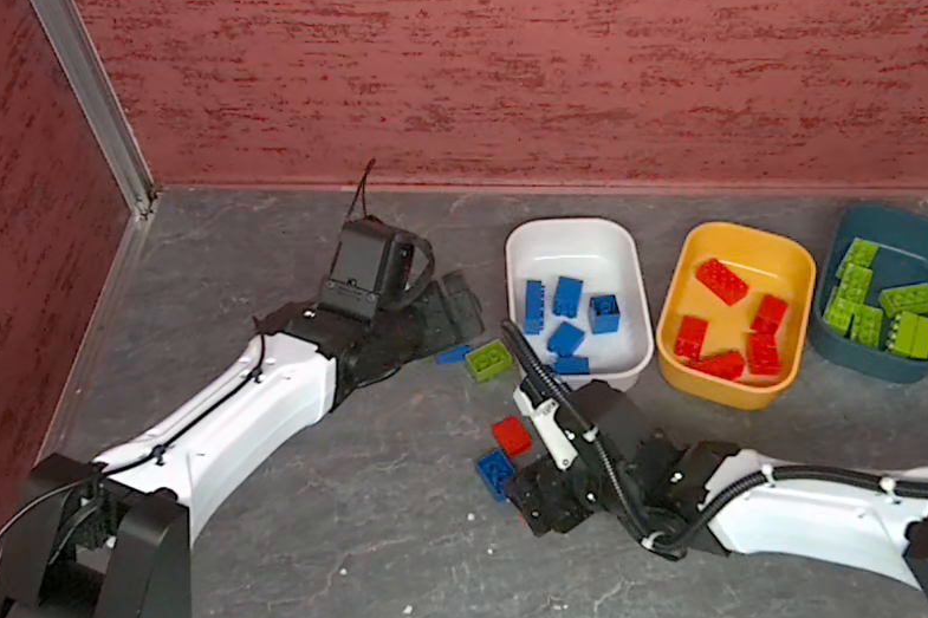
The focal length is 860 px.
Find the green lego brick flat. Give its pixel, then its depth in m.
(912, 298), 1.098 m
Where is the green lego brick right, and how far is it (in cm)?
(858, 271), 111.3 cm
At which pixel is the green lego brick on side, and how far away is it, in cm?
(913, 336), 104.4 cm
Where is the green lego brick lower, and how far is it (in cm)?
(854, 290), 108.1 cm
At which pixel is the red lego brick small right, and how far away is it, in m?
(715, 274), 1.121 m
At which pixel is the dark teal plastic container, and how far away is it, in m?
(890, 283), 1.102 m
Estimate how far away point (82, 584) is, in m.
0.479
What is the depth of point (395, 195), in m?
1.237
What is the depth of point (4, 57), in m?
0.953
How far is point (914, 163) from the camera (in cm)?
124.0
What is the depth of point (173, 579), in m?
0.467
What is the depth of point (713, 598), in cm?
87.8
